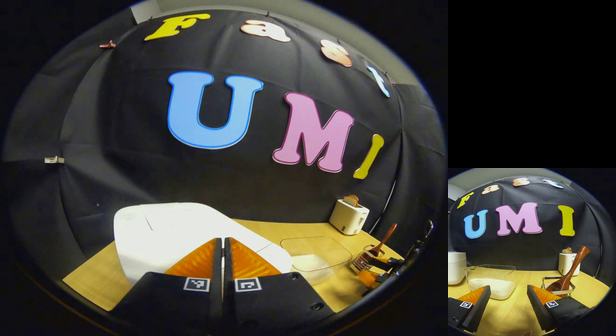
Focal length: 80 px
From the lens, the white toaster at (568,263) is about 45 centimeters away.
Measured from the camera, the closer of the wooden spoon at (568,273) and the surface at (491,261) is the wooden spoon at (568,273).
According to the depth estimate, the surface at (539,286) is 35 centimeters from the camera.
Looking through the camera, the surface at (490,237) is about 56 centimeters away.
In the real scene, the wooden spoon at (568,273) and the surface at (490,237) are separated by 62 centimeters, point to point.
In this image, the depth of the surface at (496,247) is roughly 58 centimeters.
